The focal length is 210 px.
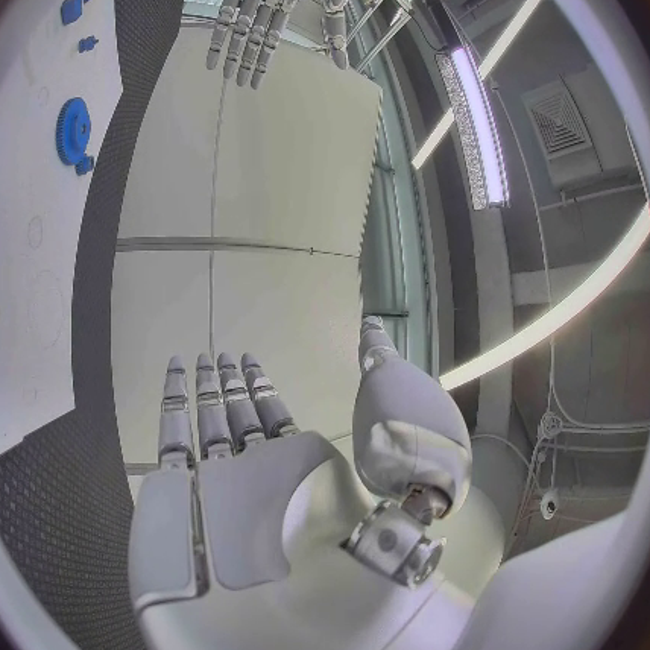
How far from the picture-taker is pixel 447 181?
4.852ft

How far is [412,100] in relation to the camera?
4.594 ft

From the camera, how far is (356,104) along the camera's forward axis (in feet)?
2.69

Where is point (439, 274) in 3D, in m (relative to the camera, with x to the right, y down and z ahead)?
(1.089, -0.370, 1.758)

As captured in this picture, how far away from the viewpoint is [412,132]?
145.5cm

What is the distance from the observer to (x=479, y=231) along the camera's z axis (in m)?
1.39

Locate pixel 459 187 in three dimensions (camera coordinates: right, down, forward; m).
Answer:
(1.181, -0.920, 1.408)

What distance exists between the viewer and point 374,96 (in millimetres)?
847

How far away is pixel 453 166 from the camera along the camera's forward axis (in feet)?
4.55

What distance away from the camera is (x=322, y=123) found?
781 mm

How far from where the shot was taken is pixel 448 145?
1353mm

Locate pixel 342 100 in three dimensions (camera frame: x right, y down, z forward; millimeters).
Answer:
(111, -889, 782)
